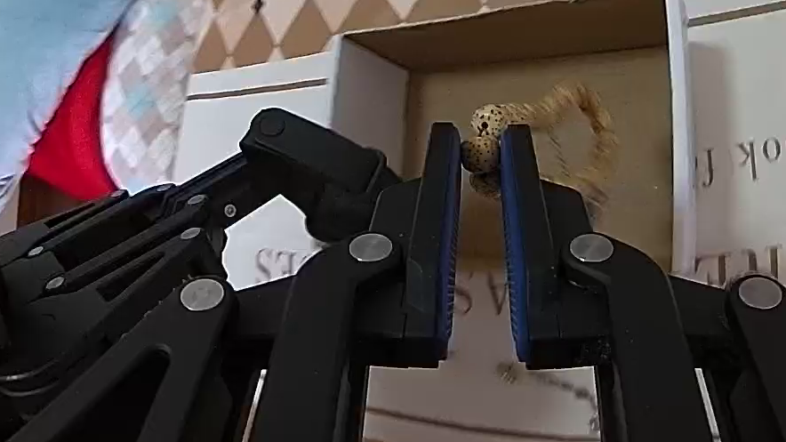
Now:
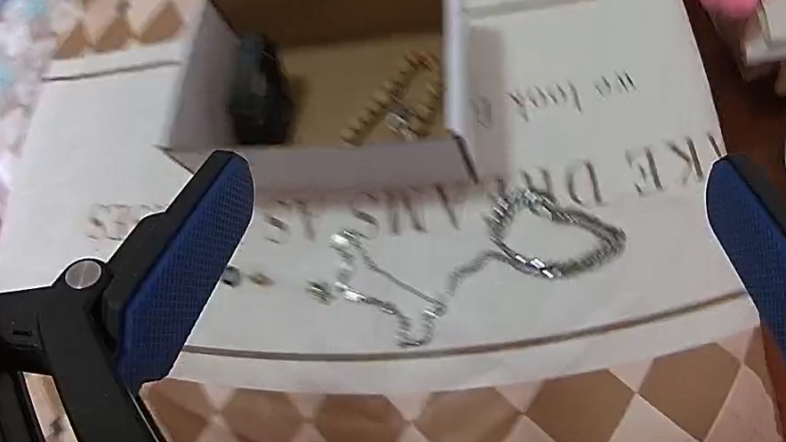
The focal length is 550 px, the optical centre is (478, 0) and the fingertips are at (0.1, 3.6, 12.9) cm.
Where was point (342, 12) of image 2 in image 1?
[529, 37]
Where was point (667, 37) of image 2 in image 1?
out of view
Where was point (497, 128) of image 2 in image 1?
[720, 188]
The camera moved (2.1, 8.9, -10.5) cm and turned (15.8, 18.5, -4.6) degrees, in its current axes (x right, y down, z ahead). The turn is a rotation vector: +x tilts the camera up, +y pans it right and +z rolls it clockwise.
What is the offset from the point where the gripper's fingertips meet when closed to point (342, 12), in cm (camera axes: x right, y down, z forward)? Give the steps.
Match in image 1: (529, 37)
Lens distortion: small
Corrected for the turn = (529, 37) rotated by (-15.8, -18.5, 4.6) degrees = (336, 197)
Shift in y = 197 - 12 = 185 px
Pixels from centre = 197 - 0 = 197 px
Depth = (focal length · move down - pixels from centre · move ahead) / shift = (550 · 8.9 - 197 · (-10.5)) / 185 = (4895 - (-2068.5)) / 185 = 6963.5 / 185 = 37.6 cm
Right of the camera ≈ -9.5 cm
Down from the camera ≈ 0.9 cm
From the fingertips = (right, down, depth) - fingertips = (-9.5, 0.9, 37.6) - (0.1, 3.6, 12.9) = (-9.6, -2.7, 24.7) cm
If I closed now, would that point be between the fingertips? no
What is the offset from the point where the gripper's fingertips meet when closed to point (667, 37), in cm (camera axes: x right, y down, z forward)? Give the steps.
Match in image 1: out of view, so can't triangulate
Depth ≈ 36.3 cm
Right of the camera ≈ 13.0 cm
Down from the camera ≈ 2.6 cm
From the fingertips = (right, down, depth) - fingertips = (13.0, 2.6, 36.3) - (0.1, 3.6, 12.9) = (12.9, -1.0, 23.4) cm
If I closed now, would that point be between the fingertips? no
